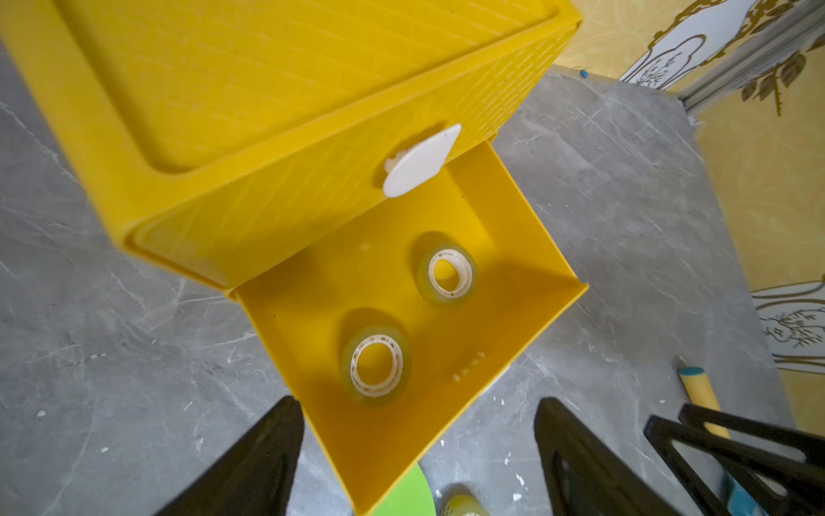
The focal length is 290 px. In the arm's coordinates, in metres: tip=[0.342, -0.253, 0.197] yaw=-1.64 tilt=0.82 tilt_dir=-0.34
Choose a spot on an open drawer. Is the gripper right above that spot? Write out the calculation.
Open drawer: pixel (377, 366)
Going straight down, the gripper lands at: (371, 381)
Gap right in the picture ~ 0.004 m
Gap up in the picture ~ 0.009 m
Picture right, in the arm's axes = (cos(yaw), sin(yaw)) = (cos(-1.64), sin(-1.64)) = (-0.069, -0.998)
Picture up, in the arm's axes = (-sin(yaw), cos(yaw)) = (0.998, -0.069)
Move = gap right * picture right + gap up * picture up = 0.004 * (-0.069, -0.998) + 0.009 * (0.998, -0.069) = (0.009, -0.005) m
Target = tip + move = (0.342, -0.253) + (0.009, -0.005) = (0.351, -0.258) m
Length of the move = sqrt(0.009**2 + (-0.005)**2) = 0.010 m
Lined up (within 0.02 m)? 0.010 < 0.02, so yes
